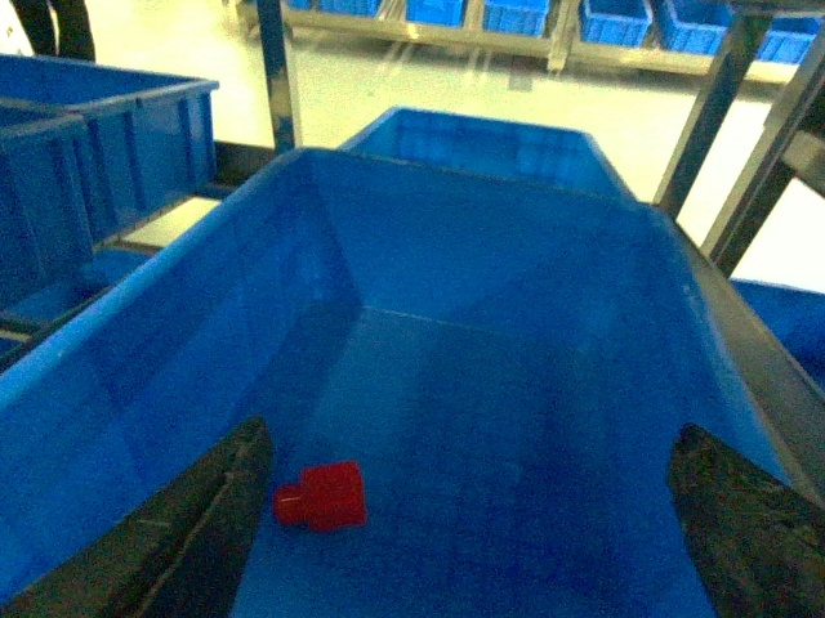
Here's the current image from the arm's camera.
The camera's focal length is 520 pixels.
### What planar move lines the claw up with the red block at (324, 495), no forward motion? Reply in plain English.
That's 73 mm left and 200 mm down.

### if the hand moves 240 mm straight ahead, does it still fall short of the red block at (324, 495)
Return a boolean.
false

